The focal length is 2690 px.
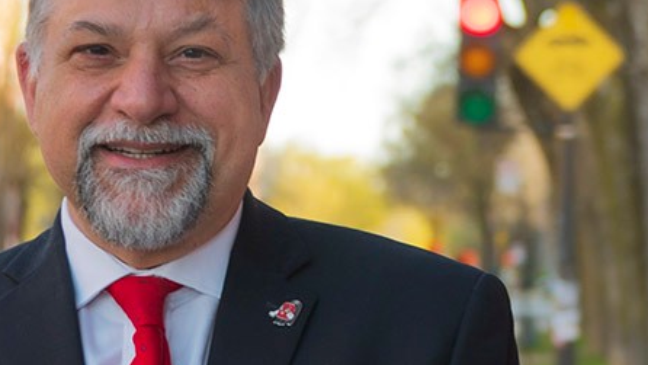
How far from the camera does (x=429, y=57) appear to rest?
62.3 metres

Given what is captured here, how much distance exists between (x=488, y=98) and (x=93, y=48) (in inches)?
645

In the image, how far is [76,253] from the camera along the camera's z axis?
3577 millimetres

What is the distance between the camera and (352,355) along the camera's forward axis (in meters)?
3.46

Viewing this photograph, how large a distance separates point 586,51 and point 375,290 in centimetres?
1575

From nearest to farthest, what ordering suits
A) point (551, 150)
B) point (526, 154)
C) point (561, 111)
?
point (561, 111) → point (551, 150) → point (526, 154)

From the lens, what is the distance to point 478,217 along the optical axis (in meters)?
67.9

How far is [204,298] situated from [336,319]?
0.18m

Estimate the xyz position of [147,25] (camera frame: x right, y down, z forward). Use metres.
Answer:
(-0.22, -0.20, 3.39)

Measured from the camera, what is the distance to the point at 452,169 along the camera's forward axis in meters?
69.9

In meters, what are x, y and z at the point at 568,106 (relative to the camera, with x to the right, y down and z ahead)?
(1.76, -0.54, 19.30)

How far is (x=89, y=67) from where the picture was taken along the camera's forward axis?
3.45 meters

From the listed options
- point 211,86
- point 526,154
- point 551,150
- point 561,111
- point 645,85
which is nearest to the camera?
point 211,86

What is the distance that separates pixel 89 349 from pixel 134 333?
74 mm

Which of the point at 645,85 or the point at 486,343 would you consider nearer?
the point at 486,343

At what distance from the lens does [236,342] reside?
137 inches

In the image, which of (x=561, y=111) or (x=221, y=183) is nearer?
(x=221, y=183)

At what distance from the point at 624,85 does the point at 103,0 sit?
26488 millimetres

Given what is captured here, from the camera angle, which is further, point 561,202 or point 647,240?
point 647,240

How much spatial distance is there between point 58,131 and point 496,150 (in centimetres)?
5597

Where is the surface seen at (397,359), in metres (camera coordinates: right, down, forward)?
(0.09, 0.23, 3.45)

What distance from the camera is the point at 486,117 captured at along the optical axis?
780 inches

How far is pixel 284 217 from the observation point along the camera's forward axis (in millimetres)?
3646
